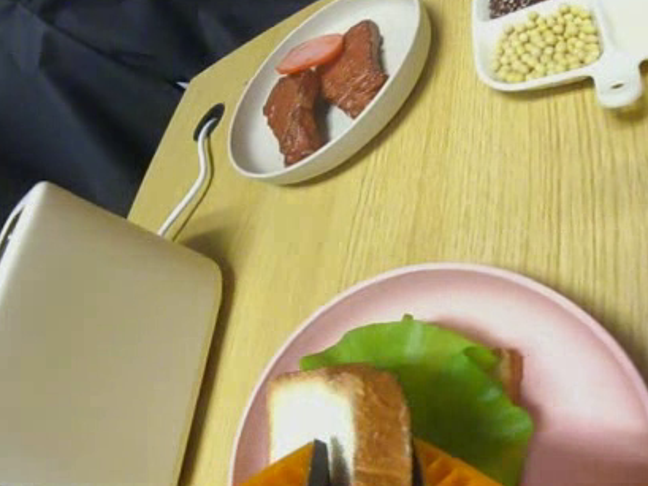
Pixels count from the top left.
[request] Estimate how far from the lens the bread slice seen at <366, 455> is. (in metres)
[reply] 0.122m
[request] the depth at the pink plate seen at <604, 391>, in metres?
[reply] 0.153m
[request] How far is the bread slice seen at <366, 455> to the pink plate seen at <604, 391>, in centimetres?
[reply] 9.1cm
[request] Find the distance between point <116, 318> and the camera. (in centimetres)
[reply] 30.3cm
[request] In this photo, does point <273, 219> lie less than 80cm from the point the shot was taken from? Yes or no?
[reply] Yes
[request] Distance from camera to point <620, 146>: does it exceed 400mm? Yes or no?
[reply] No
